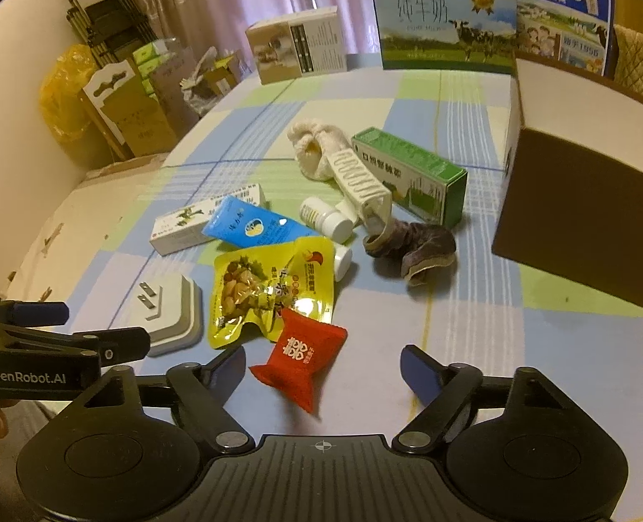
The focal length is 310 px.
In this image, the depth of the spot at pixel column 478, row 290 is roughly 21.5 cm.
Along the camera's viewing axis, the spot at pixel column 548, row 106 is 28.4 cm out.
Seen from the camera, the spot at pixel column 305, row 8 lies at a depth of 112.5 cm.
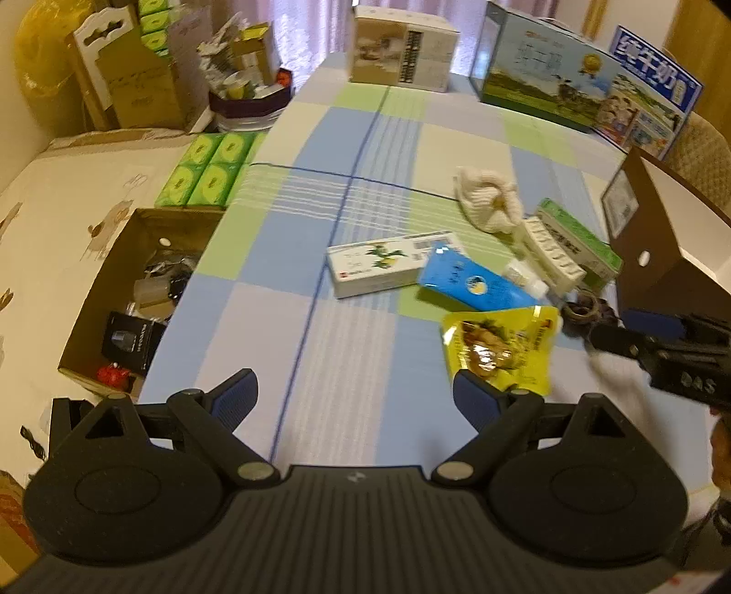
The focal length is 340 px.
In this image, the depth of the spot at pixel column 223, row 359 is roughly 25.5 cm.
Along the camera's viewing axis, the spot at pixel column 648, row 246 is 27.8 cm out.
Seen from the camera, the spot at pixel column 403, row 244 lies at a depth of 30.4 cm.
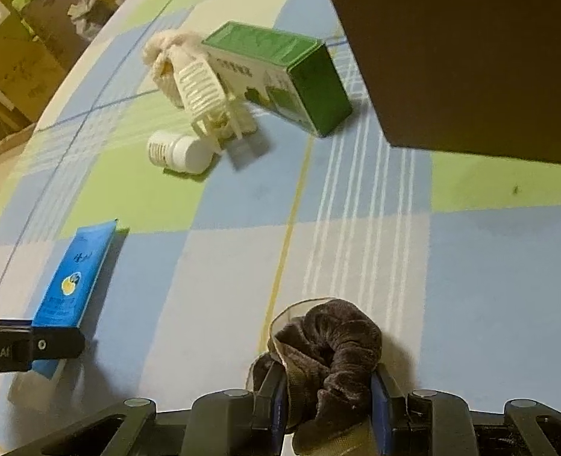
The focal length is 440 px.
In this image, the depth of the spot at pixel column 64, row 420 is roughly 23.7 cm.
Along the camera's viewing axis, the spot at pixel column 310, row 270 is 22.4 cm out.
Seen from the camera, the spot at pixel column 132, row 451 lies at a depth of 7.1 cm.
